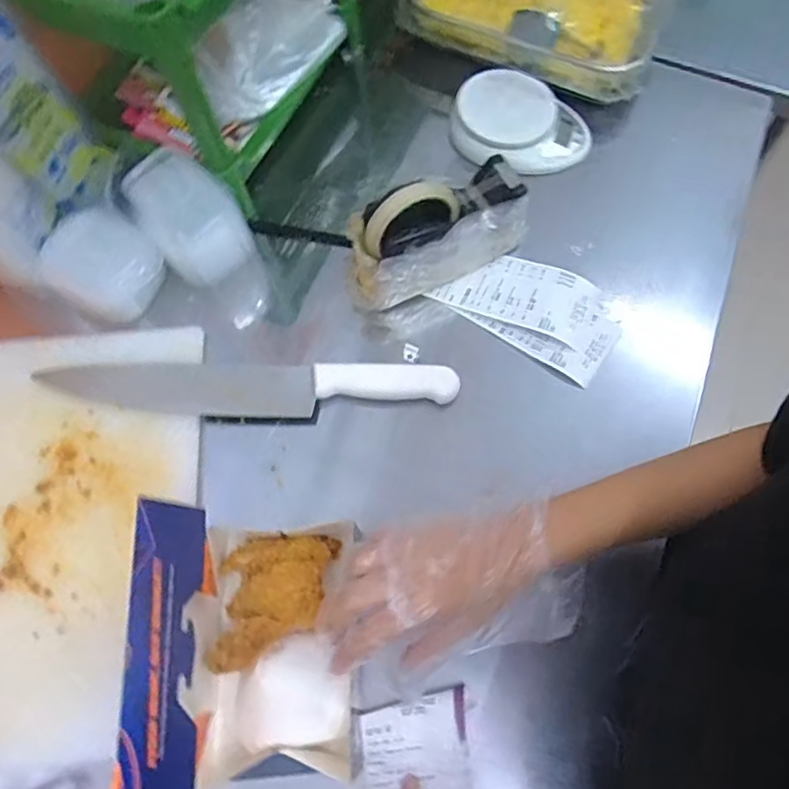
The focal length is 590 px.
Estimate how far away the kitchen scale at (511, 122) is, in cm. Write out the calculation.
Edge pixels: (448, 132), (590, 132)
Real span: about 15.6 cm
Span in the image = 590 - 448 = 142 px
Distance = focal length * real span / span in the image = 590 * 15.6 / 142 = 64.8 cm
